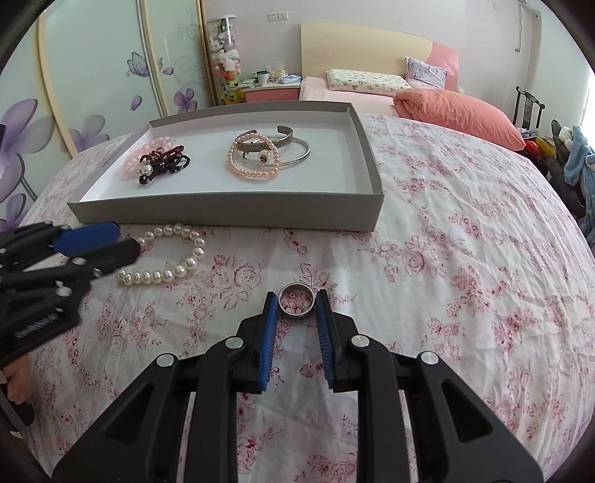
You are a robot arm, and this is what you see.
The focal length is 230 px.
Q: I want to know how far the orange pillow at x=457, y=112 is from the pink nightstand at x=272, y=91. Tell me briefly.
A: I get 139.1 centimeters.
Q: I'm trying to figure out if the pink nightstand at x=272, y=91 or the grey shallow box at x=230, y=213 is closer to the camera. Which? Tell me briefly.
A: The nearer one is the grey shallow box.
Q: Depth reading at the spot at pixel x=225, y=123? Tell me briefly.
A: The depth is 29.2 centimeters.
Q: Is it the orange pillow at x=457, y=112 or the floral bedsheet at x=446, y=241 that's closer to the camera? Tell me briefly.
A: The floral bedsheet is closer to the camera.
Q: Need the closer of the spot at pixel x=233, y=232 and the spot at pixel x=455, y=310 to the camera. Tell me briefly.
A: Going with the spot at pixel x=455, y=310.
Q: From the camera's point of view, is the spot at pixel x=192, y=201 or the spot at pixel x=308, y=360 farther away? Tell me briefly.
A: The spot at pixel x=192, y=201 is the farther one.
